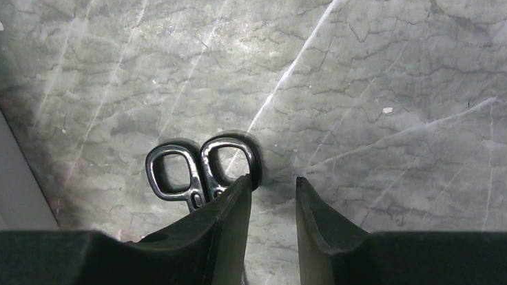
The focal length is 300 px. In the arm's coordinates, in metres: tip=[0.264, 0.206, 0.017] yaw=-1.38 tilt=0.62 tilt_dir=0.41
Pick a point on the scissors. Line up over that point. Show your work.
Scissors: at (208, 182)
Spot straight below the gripper: (275, 176)
Offset right in the picture ≈ -0.035 m
Offset up in the picture ≈ -0.004 m
Picture right, in the arm's axes = (cos(yaw), sin(yaw)) = (cos(-1.38), sin(-1.38)) = (0.190, -0.982)
Picture up, in the arm's axes = (-sin(yaw), cos(yaw)) = (0.982, 0.190)
Move = offset right * picture right + offset up * picture up = -0.035 * (0.190, -0.982) + (-0.004) * (0.982, 0.190) = (-0.011, 0.034) m
Target = tip + move = (0.264, 0.206) + (-0.011, 0.034) = (0.253, 0.240) m
Length of the move = sqrt((-0.011)^2 + 0.034^2) = 0.036 m
Lined up already (within 0.02 m)? 0.036 >= 0.02, so no
